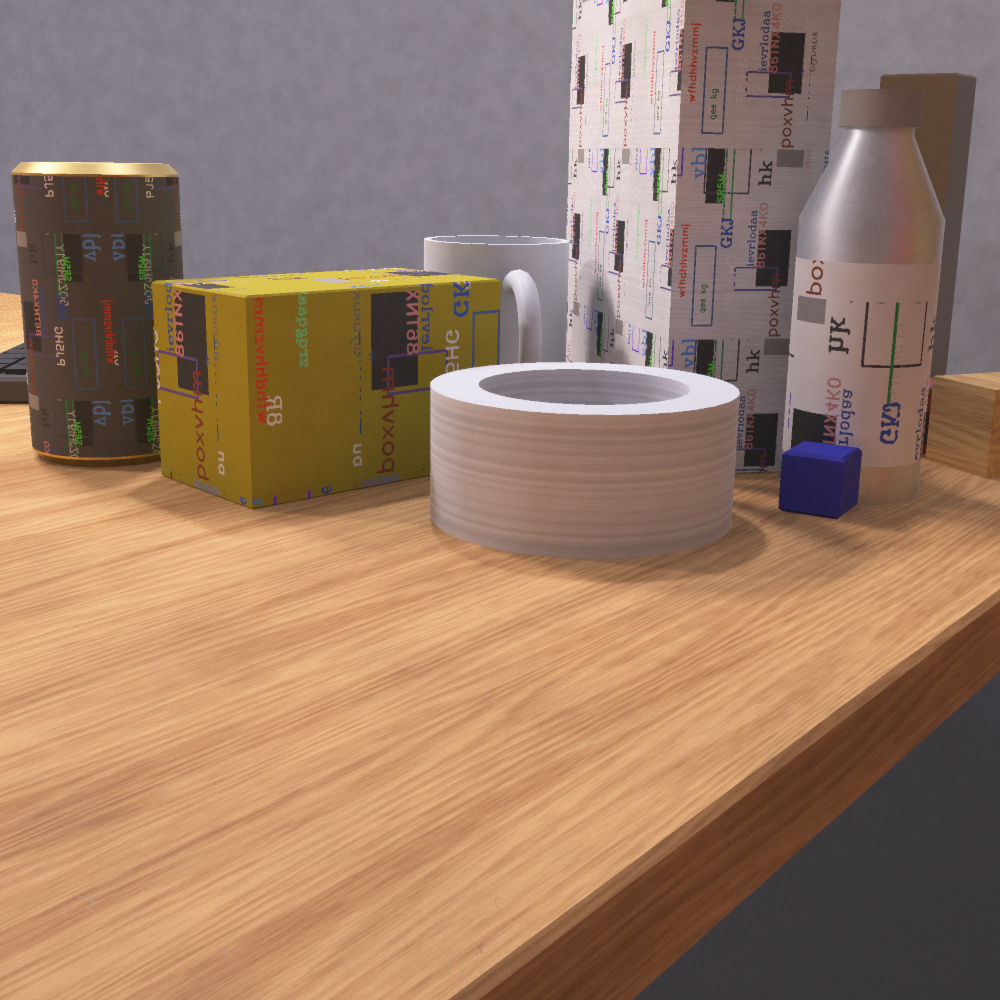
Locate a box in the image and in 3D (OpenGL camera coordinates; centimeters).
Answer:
[310, 376], at (-7.0, 4.6, -48.5)

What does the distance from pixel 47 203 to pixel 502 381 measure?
19.3cm

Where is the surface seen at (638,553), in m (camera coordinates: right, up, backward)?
(0.046, -0.018, -0.430)

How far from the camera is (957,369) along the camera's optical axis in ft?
12.888

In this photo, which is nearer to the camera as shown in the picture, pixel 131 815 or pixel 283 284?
pixel 131 815

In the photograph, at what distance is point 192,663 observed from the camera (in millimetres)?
334

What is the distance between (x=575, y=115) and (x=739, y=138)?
158 millimetres

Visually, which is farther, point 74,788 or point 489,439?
point 489,439

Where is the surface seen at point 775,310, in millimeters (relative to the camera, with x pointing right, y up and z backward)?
(112, 77, -532)

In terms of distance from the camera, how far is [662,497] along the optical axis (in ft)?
1.404

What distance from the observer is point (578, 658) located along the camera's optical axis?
0.342 m

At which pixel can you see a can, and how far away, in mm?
(94, 304), 520 mm

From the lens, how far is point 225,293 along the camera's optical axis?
47.0 cm

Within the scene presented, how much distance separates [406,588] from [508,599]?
0.032 m

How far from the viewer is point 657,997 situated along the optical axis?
1297mm

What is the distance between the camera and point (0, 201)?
4611 millimetres

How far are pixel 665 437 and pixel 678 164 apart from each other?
0.141m

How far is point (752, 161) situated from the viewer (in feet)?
1.688

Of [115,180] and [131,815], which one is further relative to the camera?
[115,180]
